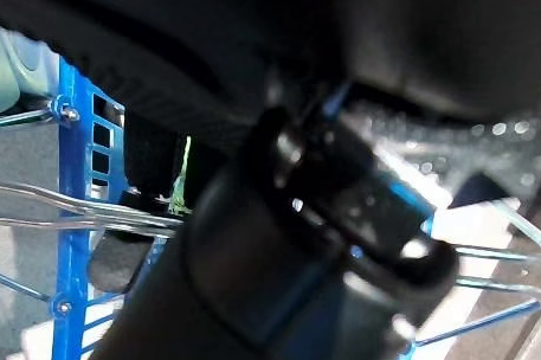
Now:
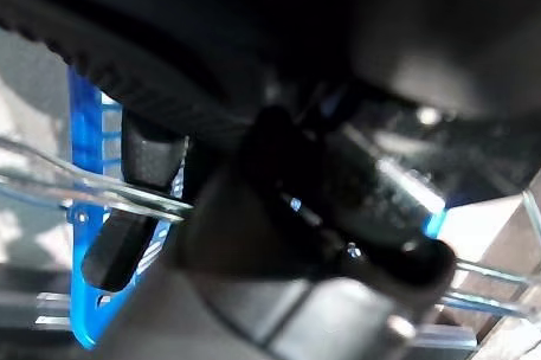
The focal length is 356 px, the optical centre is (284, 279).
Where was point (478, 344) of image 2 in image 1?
out of view
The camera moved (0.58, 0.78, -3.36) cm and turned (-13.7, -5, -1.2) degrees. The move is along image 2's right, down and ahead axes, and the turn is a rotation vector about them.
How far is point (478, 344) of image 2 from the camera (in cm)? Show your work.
Match in image 1: out of view, so can't triangulate
Estimated depth ≈ 82.6 cm
